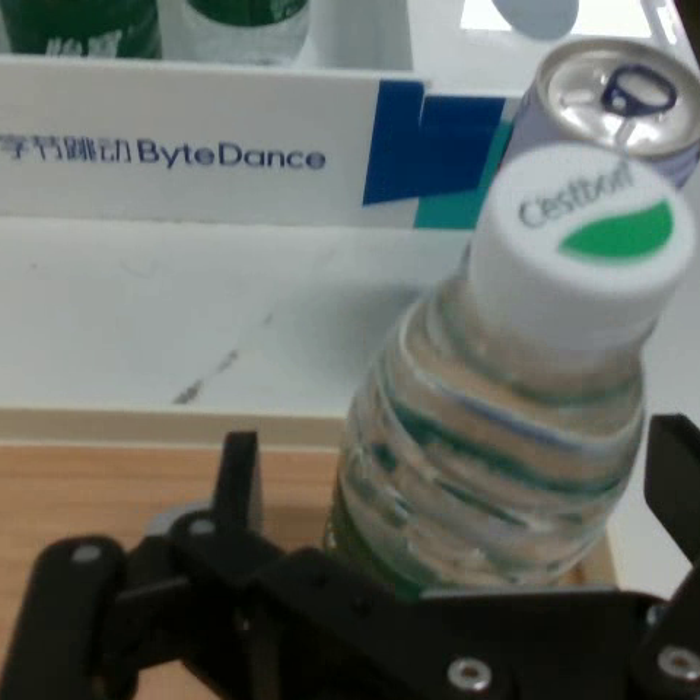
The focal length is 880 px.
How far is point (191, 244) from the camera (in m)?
0.374
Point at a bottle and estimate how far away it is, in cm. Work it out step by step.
Location: (254, 32)
Edge pixels: (187, 32), (306, 32)
Span in pixels = 306 − 187 = 119 px
Actual span ≈ 5.7 cm
Distance from the camera = focal length × actual span ÷ span in pixels = 880 × 5.7 ÷ 119 = 42.2 cm
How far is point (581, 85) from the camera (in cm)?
25.0
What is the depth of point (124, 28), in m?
0.333
